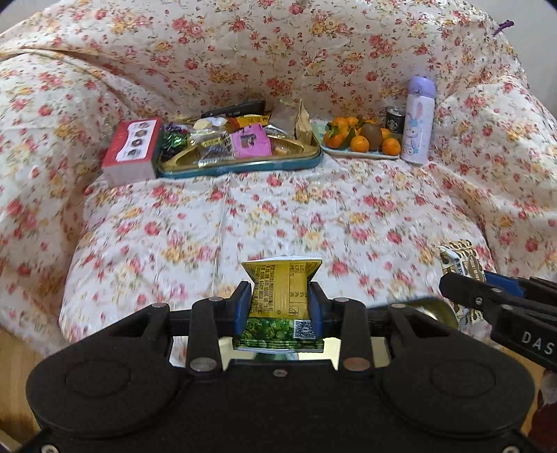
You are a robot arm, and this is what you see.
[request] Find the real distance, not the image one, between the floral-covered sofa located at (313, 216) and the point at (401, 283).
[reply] 16.6 centimeters
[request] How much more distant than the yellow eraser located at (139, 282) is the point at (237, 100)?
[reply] Can't see any yellow eraser
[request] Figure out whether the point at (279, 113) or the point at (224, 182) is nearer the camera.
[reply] The point at (224, 182)
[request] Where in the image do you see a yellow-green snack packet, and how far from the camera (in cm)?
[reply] (278, 296), 14.0 centimeters
